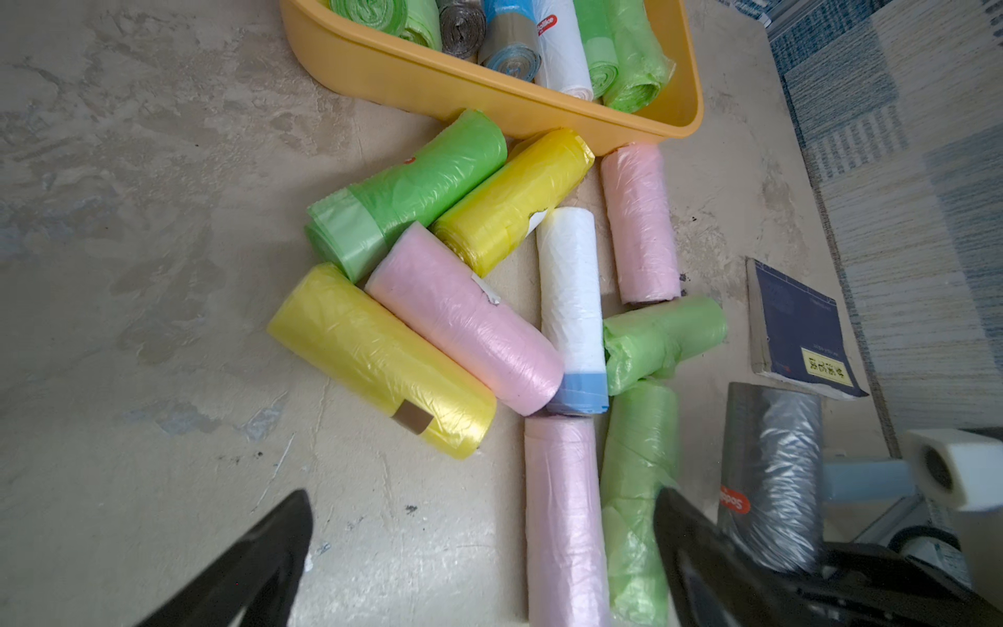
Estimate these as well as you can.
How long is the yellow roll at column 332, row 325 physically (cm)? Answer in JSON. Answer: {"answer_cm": 12.5}
